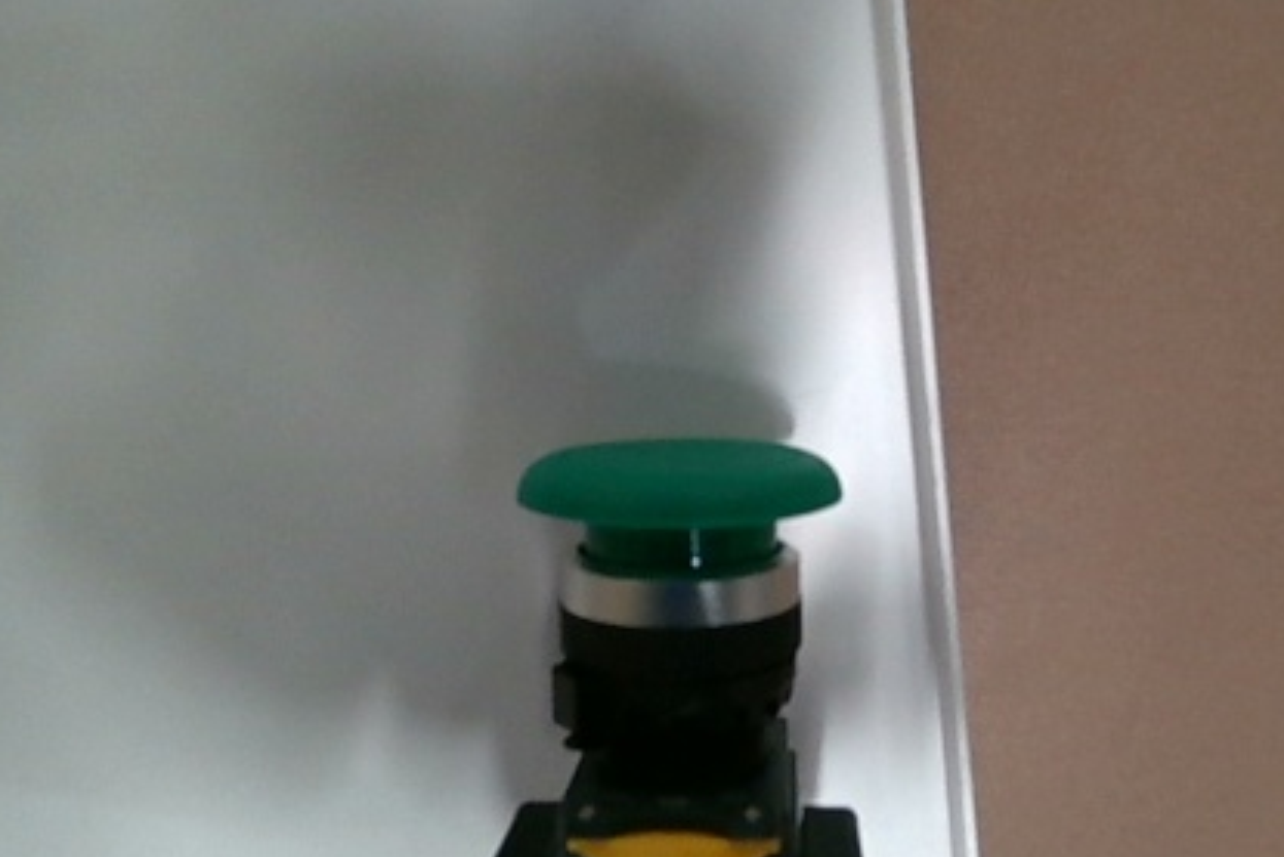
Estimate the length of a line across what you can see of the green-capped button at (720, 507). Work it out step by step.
Actual span ≈ 3.3 cm
Edge pixels: (527, 507), (827, 507)
Span in pixels = 827 - 527 = 300 px
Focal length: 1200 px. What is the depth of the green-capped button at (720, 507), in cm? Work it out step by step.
Distance = focal length × actual span / span in pixels = 1200 × 3.3 / 300 = 13.2 cm
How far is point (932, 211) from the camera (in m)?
0.228
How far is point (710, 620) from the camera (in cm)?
13.1
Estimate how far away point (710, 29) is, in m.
0.171
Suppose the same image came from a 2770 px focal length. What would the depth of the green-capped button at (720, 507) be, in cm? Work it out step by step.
Distance = focal length × actual span / span in pixels = 2770 × 3.3 / 300 = 30.5 cm
